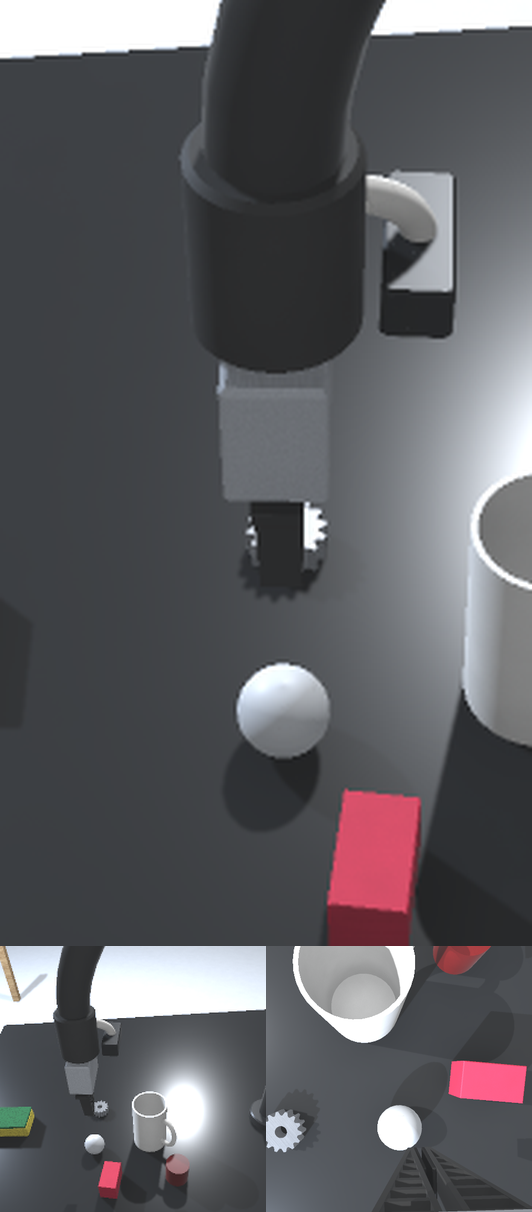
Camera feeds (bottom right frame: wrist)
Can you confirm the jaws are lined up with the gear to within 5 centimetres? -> no
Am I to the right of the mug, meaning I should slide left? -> yes
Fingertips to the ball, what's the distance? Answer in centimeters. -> 8.2 centimetres
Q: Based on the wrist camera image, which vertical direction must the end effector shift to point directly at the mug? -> up
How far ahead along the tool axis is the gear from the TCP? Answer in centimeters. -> 11.1 centimetres
